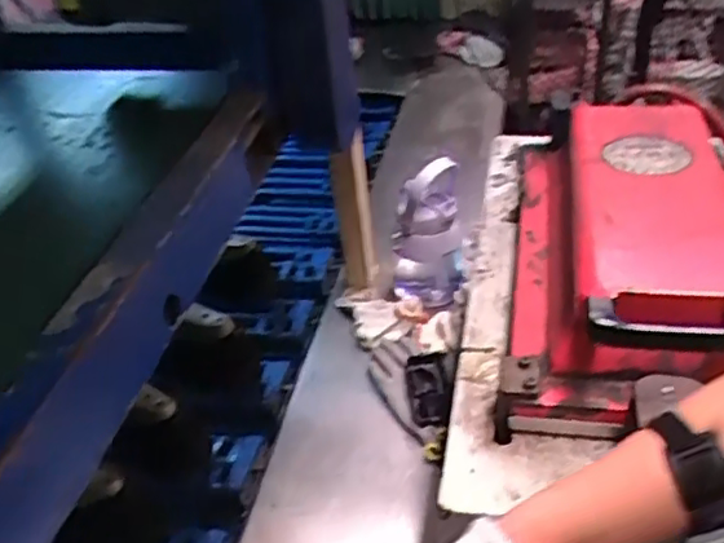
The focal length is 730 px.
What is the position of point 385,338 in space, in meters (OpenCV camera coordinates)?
(0.036, 0.099, 1.087)

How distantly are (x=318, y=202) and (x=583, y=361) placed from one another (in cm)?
93.1

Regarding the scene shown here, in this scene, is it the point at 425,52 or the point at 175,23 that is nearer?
the point at 175,23

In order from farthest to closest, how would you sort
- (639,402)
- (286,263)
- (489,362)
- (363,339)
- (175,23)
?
1. (286,263)
2. (363,339)
3. (175,23)
4. (489,362)
5. (639,402)

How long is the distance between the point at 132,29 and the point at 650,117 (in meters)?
0.72

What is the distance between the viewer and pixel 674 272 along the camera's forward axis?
74.6 cm

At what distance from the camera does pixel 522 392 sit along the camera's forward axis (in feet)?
2.29

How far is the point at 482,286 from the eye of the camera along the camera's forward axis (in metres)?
0.93

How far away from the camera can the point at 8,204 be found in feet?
2.90

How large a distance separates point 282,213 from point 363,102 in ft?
1.79

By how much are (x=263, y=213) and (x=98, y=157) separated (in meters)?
0.63

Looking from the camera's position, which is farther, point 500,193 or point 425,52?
point 425,52

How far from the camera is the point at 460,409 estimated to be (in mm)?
753

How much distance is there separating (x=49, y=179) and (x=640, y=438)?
2.183ft

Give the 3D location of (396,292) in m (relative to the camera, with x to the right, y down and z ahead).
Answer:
(0.057, 0.035, 1.205)

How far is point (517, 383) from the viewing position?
2.302 ft

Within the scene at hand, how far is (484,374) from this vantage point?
79.8cm

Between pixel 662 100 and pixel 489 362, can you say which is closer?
pixel 489 362

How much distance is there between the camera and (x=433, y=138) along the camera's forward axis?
71.41 inches

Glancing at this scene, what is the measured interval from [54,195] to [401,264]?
48.8cm

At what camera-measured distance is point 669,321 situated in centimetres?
66.1

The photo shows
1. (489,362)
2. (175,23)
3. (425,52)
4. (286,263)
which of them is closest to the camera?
(489,362)

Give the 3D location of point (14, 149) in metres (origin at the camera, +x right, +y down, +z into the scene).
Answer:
(-0.367, -0.129, 0.793)
